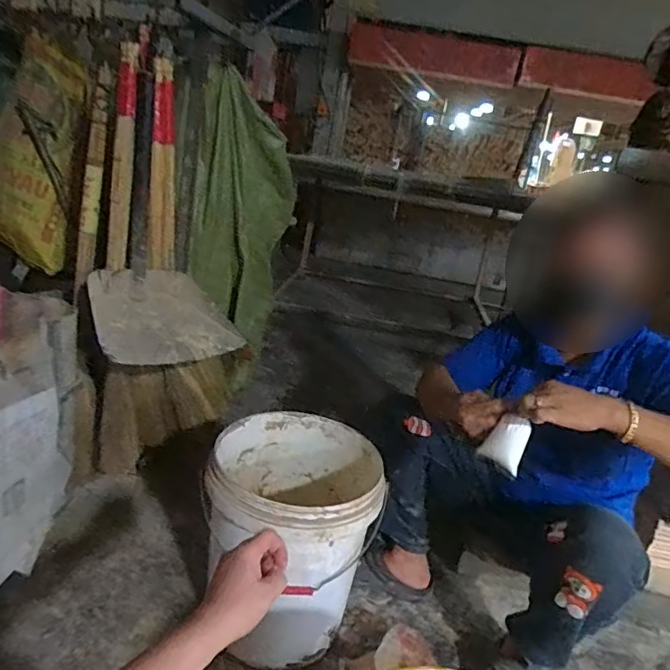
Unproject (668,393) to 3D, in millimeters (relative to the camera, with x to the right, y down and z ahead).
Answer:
(537, 95, 853)

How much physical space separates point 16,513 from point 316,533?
19.35 inches

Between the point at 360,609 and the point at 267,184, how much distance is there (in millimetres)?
1233

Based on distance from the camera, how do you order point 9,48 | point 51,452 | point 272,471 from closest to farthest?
1. point 51,452
2. point 272,471
3. point 9,48

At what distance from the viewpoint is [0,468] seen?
814mm

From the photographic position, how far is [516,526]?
1062mm

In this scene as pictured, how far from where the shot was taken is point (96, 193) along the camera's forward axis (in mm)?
1170

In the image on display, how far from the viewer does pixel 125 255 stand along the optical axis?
1175mm

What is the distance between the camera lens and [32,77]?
1.458m

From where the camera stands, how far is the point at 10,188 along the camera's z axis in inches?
64.79

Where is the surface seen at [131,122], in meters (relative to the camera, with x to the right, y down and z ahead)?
(-0.420, -0.437, 1.100)

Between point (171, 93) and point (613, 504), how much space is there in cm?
123.8

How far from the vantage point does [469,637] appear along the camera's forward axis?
3.573 ft

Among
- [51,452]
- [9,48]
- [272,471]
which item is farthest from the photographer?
[9,48]

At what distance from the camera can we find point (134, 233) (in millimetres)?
1173

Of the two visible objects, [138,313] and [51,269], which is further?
[51,269]

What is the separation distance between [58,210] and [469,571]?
146.7 centimetres

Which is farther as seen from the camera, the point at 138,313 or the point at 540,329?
the point at 138,313

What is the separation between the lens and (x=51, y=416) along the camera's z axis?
93.0 centimetres

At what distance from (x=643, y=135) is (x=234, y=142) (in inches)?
53.64

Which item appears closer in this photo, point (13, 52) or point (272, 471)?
point (272, 471)

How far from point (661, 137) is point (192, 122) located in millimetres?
1476

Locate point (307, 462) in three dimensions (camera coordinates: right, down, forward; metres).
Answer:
(-0.056, 0.261, 1.090)
